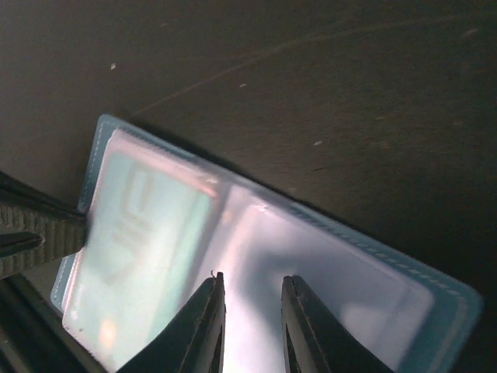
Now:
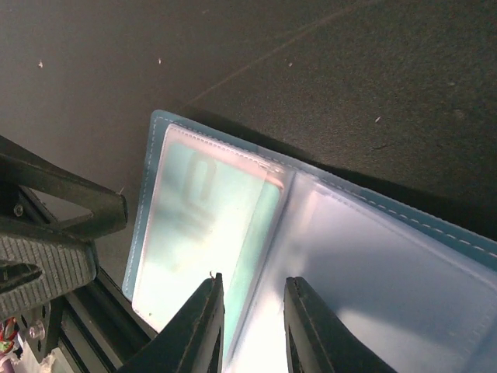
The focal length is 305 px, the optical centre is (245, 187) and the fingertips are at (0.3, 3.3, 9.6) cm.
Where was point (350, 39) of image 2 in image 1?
[297, 68]
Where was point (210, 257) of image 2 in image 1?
[145, 267]
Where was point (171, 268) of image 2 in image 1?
[105, 279]
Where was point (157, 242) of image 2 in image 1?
[92, 252]
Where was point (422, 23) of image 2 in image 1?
[356, 63]
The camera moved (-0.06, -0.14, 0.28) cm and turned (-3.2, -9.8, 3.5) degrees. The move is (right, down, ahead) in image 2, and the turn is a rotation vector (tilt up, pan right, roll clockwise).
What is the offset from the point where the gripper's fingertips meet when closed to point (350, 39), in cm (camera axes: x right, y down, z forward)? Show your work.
Match in image 1: (297, 68)
Lens distortion: small
With the camera's turn undone = (297, 68) rotated by (3.2, 9.8, -3.5) degrees = (346, 37)
Shift in x = 346 − 350 = -4 px, too small to triangulate
Depth ≈ 9.7 cm
Right of the camera = (x − centre x) × depth / focal length = (350 − 245) × 9.7 / 305 = 3.3 cm
Down from the camera = (y − centre y) × depth / focal length = (39 − 187) × 9.7 / 305 = -4.7 cm
From the fingertips = (right, down, depth) − fingertips = (3.3, -4.7, 9.7) − (0.3, 3.3, 9.6) = (3.0, -8.0, 0.1) cm
Between the fingers? no
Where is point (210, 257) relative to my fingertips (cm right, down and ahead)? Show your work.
Match in image 1: (145, 267)
Lens distortion: small
With the camera's turn undone = (145, 267) rotated by (3.2, 9.8, -3.5) degrees = (205, 250)
Shift in y = 250 − 257 = -7 px, too small to triangulate
Depth ≈ 12.1 cm
Right of the camera = (x − centre x) × depth / focal length = (210 − 245) × 12.1 / 305 = -1.4 cm
Down from the camera = (y − centre y) × depth / focal length = (257 − 187) × 12.1 / 305 = 2.8 cm
From the fingertips = (right, down, depth) − fingertips = (-1.4, 2.8, 12.1) − (0.3, 3.3, 9.6) = (-1.7, -0.5, 2.5) cm
Between the fingers? no
